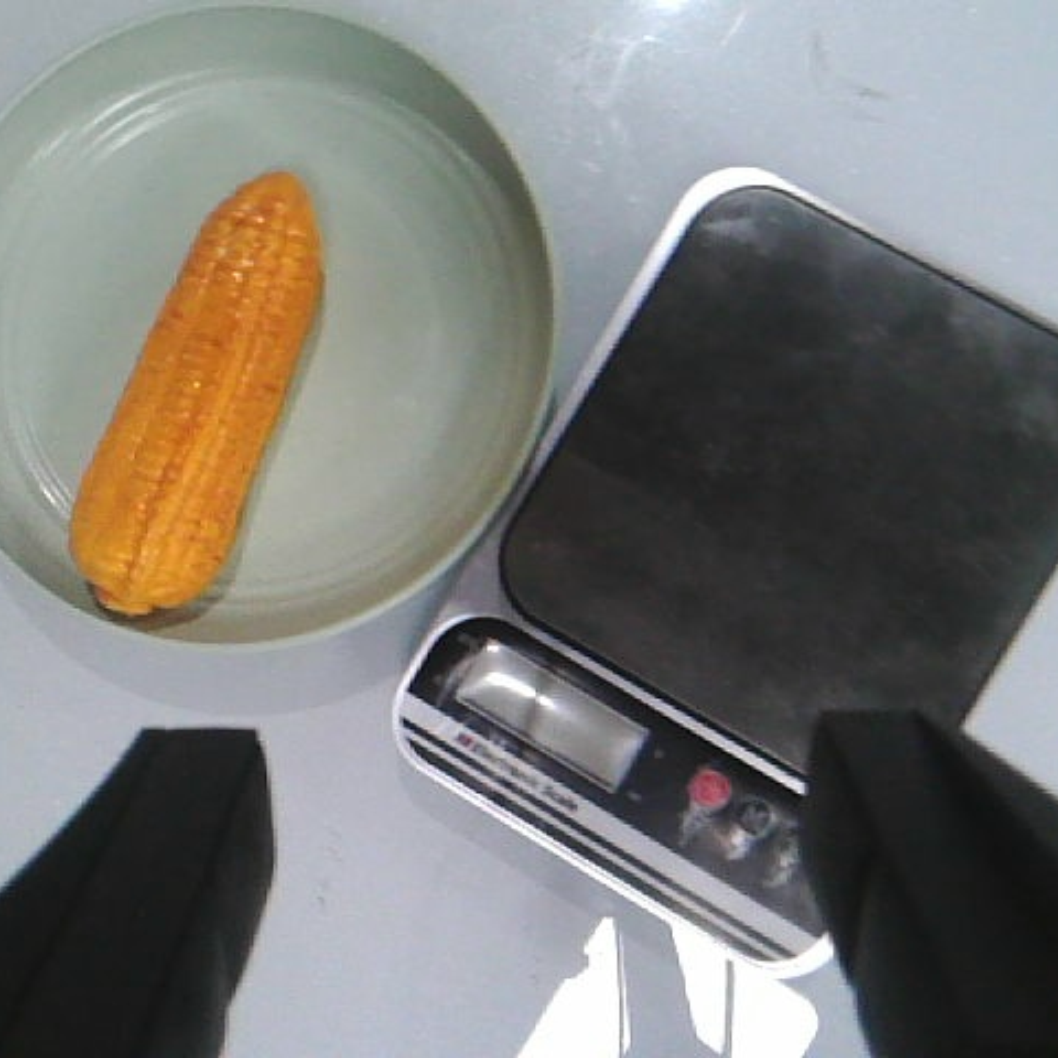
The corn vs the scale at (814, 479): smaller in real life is the corn.
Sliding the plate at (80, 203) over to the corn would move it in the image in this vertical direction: down.
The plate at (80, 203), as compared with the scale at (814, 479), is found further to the left in the image.
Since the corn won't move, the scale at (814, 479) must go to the left in the image to meet it.
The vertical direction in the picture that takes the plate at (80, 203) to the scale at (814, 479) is down.
